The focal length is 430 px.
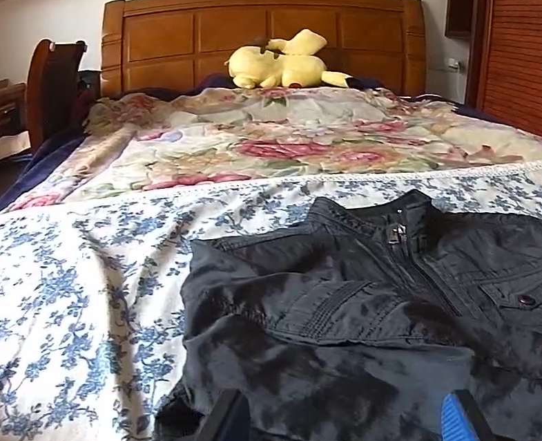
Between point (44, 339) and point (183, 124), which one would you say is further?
point (183, 124)

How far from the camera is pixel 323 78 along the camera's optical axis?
1.625 meters

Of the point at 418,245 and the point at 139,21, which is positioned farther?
the point at 139,21

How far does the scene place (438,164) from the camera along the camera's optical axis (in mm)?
837

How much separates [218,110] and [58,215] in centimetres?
86.3

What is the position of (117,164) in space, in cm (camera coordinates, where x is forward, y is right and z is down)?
(95.3, -36.4, -14.0)

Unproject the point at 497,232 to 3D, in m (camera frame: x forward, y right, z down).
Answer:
(0.492, 0.290, 0.009)

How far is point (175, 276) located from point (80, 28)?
1.762m

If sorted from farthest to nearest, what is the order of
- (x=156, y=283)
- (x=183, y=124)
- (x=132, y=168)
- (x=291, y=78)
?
(x=291, y=78) → (x=183, y=124) → (x=132, y=168) → (x=156, y=283)

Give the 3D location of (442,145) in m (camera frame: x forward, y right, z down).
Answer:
(1.008, 0.426, -0.202)

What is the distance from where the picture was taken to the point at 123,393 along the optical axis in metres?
0.286

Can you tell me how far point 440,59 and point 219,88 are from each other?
1163mm

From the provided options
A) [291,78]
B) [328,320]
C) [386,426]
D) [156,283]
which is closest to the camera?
[386,426]

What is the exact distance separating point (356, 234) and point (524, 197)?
38.3 cm

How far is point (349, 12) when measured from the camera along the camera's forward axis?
5.794 feet

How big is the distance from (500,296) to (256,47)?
1508 millimetres

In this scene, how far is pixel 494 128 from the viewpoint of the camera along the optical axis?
3.252 ft

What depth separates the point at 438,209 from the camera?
1.862 ft

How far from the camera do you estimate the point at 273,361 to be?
0.291 meters

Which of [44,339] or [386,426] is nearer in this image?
[386,426]

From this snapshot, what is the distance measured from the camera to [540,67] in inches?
46.57

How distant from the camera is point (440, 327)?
31.0 cm

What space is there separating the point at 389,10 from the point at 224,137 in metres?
1.212
